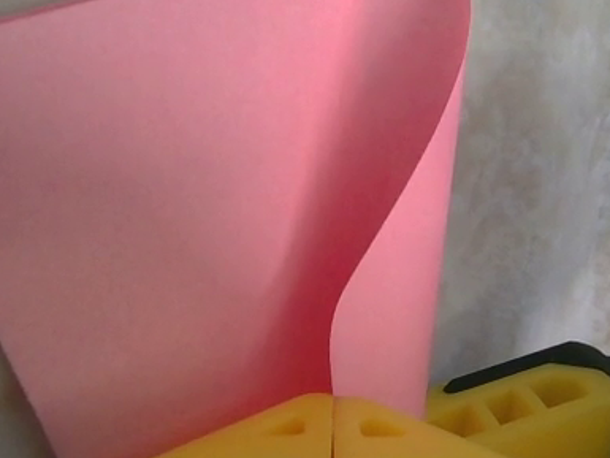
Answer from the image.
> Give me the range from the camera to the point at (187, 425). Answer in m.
Maybe 0.087 m.
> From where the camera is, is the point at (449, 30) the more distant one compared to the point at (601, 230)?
No
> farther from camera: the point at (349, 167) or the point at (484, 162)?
The point at (484, 162) is farther.
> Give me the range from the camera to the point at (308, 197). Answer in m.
Approximately 0.098 m.
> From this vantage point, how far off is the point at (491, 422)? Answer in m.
0.115 m from the camera.
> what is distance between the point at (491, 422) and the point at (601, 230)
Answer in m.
Best guess: 0.163 m.
